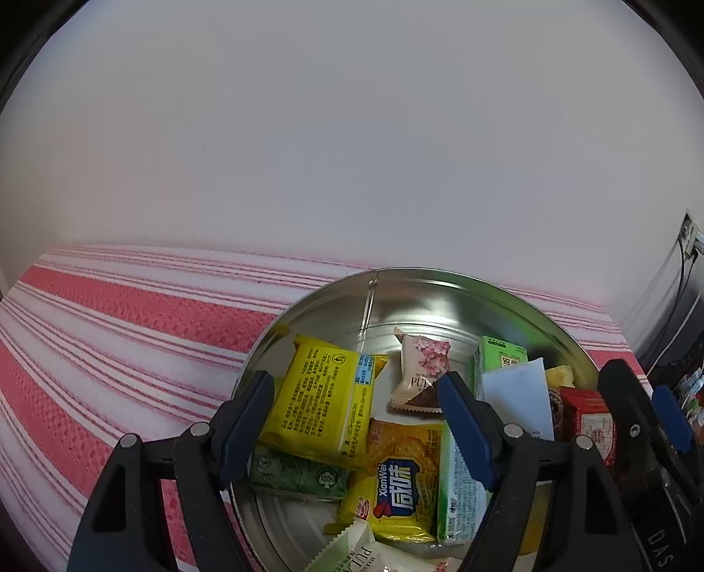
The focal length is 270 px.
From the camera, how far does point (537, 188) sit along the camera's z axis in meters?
0.240

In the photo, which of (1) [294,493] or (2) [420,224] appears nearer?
(1) [294,493]

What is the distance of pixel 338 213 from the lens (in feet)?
0.947

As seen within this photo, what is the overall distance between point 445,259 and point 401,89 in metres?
0.204

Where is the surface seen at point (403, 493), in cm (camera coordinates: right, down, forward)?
(3.4, 13.4, 14.6)

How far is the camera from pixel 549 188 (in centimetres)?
23.7

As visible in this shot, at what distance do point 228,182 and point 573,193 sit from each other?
41.2cm

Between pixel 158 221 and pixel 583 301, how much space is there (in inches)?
26.79

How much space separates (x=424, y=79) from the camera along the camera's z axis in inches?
7.22

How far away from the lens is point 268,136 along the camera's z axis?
230 mm

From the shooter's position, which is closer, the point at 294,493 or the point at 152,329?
the point at 294,493

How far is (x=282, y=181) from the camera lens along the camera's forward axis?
264 mm

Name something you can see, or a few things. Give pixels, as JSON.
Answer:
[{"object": "round metal tin", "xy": [396, 281]}, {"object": "red-and-white striped cloth", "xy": [110, 316]}, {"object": "yellow packet", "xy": [321, 396]}]

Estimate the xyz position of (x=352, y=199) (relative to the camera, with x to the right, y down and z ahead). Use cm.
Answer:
(-0.1, -10.1, 27.7)

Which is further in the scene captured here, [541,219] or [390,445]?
[541,219]

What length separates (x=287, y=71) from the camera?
0.183 meters

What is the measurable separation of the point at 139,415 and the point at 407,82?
0.369 metres

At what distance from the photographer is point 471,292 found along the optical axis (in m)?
0.226
